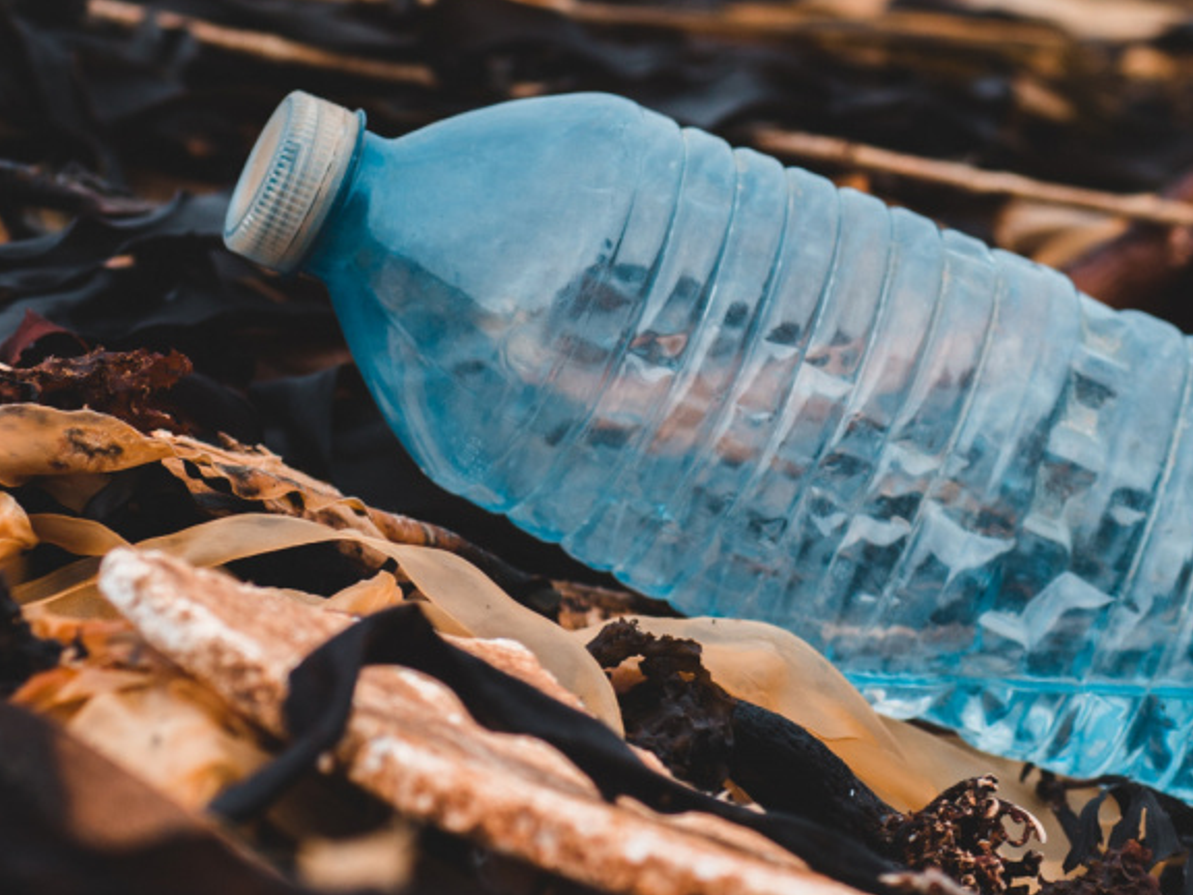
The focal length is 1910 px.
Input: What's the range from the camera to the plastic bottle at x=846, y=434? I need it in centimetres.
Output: 32.8cm.
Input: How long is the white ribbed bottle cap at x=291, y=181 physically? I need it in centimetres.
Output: 2.7cm.
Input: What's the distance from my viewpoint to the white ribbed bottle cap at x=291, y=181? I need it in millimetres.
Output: 292mm.
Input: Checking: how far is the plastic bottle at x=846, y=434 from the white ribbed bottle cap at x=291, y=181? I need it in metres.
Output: 0.101m.
